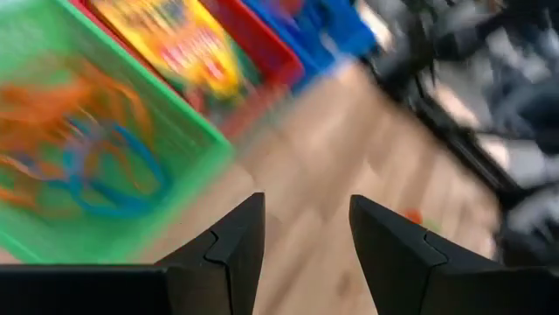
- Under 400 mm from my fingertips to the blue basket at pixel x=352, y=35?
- Yep
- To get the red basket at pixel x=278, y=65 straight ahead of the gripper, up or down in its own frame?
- To aim directly at the red basket at pixel x=278, y=65, the end effector must shift, in its own frame, up.
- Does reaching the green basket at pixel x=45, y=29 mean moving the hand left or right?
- The green basket at pixel x=45, y=29 lies to the gripper's left.
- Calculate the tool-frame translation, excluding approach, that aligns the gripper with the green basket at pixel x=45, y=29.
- Aligning the claw with the green basket at pixel x=45, y=29 in the gripper's own frame takes 164 mm left and 73 mm up.
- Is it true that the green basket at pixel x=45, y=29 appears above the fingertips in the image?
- Yep.
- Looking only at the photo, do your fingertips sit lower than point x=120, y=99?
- Yep.
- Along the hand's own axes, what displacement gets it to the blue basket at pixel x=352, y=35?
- The TCP reaches the blue basket at pixel x=352, y=35 after a tool-frame translation of 68 mm right, 78 mm up and 244 mm forward.
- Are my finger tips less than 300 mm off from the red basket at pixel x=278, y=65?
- Yep
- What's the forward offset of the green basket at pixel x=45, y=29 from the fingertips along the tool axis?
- Along the gripper's pointing direction, the green basket at pixel x=45, y=29 lies ahead of the fingertips by 103 mm.
